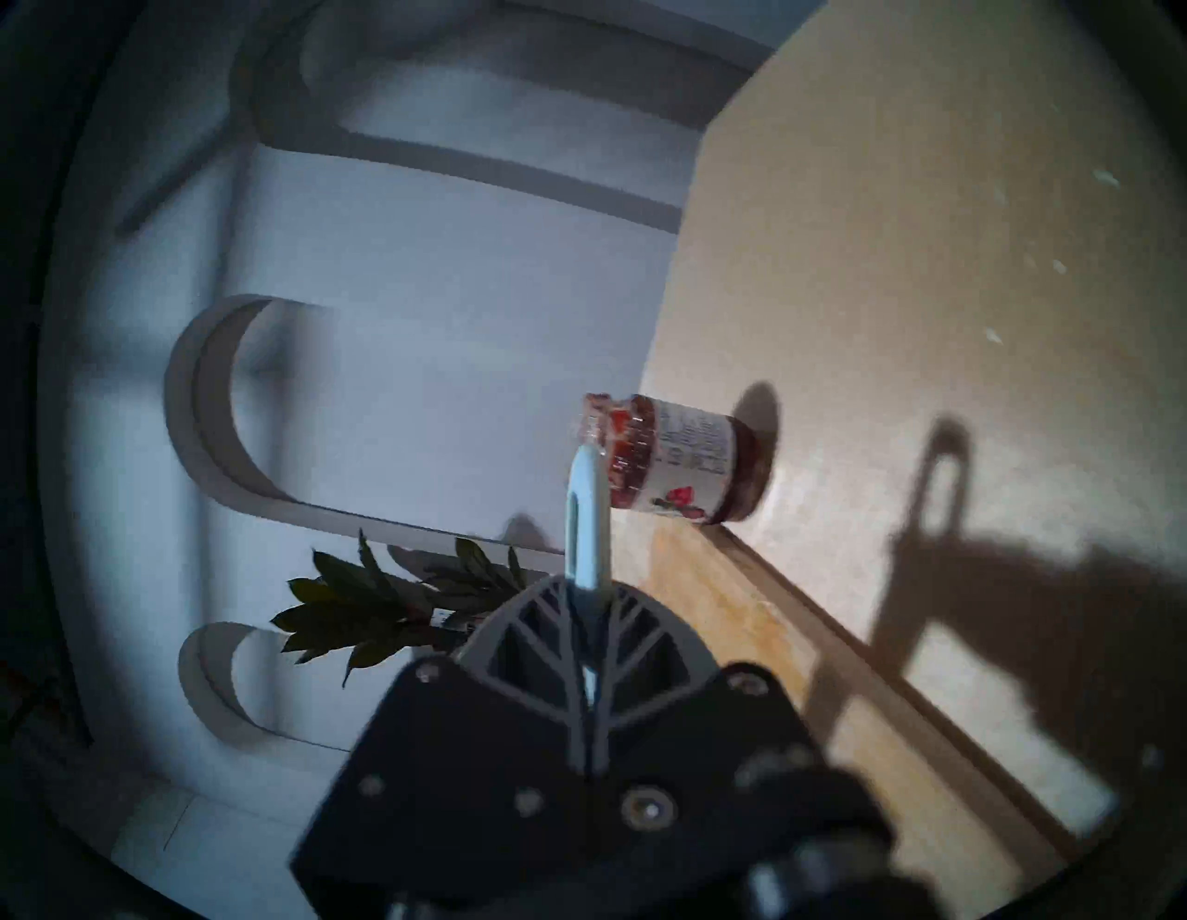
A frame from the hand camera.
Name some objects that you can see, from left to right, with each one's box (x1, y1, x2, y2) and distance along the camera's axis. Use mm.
1. green potted plant: [271, 531, 540, 686]; 1455 mm
2. glass jar: [582, 394, 769, 524]; 202 mm

